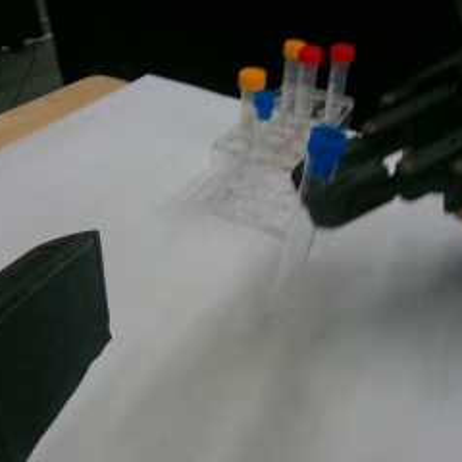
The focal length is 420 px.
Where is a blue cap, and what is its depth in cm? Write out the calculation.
Position in the image: (326, 139)
Endpoints: (325, 177), (329, 125)
Apparent size = √((329 - 325)² + (177 - 125)²) = 52 px
Physical size ≈ 2.3 cm
Distance = focal length · physical size / apparent size = 420 · 2.3 / 52 = 18.6 cm
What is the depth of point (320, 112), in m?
0.418
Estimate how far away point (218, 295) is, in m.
0.314
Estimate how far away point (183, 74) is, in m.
1.297
